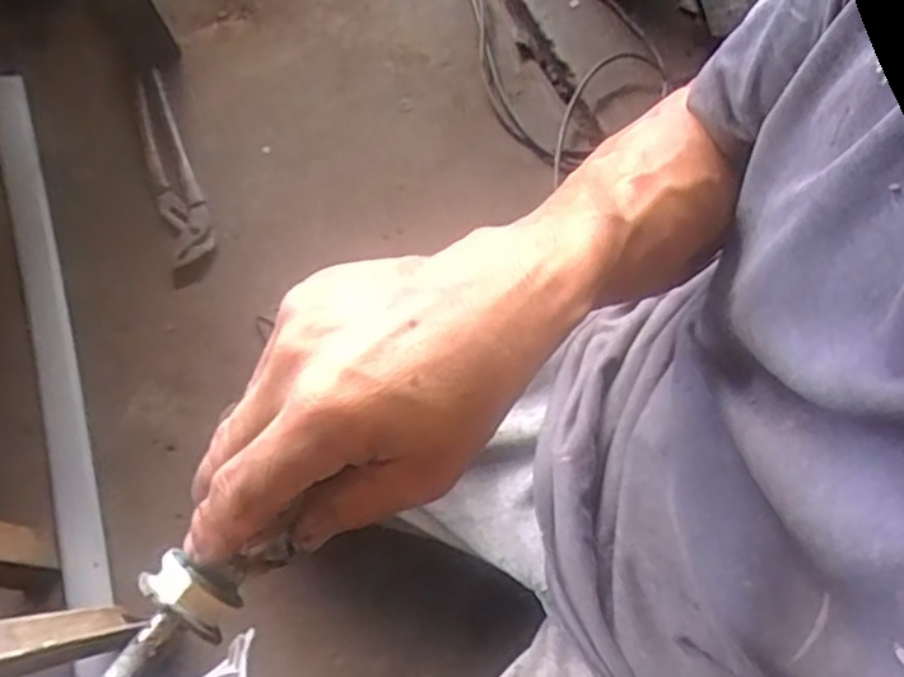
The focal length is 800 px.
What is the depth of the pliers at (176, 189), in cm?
85.7
